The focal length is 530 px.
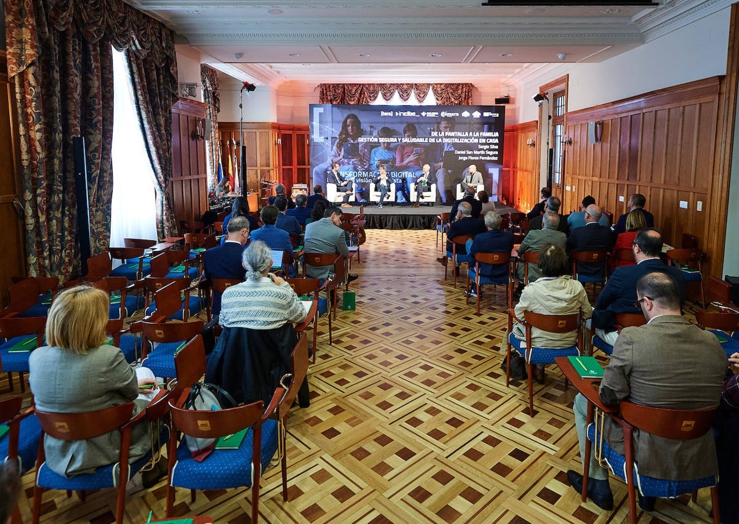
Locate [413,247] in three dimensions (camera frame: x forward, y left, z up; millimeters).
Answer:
(11438, -947, 318)

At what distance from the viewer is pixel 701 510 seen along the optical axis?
2912mm

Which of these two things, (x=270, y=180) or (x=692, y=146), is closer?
(x=692, y=146)

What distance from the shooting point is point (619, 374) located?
2.51 meters

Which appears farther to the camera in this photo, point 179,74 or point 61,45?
point 179,74

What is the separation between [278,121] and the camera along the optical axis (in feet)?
58.1

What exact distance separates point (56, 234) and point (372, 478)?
463cm

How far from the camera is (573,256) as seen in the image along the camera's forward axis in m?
6.46

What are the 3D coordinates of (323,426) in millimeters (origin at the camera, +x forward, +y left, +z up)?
(3887, 340, -1202)

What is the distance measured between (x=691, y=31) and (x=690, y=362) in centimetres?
681

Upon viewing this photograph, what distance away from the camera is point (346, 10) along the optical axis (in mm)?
7691

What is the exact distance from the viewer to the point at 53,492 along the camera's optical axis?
3084mm

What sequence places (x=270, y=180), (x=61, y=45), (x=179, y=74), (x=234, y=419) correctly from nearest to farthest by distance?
(x=234, y=419)
(x=61, y=45)
(x=179, y=74)
(x=270, y=180)

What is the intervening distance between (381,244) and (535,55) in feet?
15.9

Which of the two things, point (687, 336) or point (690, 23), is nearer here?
point (687, 336)

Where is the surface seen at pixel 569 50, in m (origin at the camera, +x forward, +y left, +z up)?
(9.19, -3.45, 3.66)

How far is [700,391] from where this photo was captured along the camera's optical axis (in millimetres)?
2414

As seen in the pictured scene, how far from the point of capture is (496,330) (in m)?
6.02

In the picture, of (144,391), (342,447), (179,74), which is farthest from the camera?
(179,74)

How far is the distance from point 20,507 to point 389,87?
16.5 metres

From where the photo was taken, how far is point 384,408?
4.18 metres

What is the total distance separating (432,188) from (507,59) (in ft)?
19.3

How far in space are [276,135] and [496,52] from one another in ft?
30.7
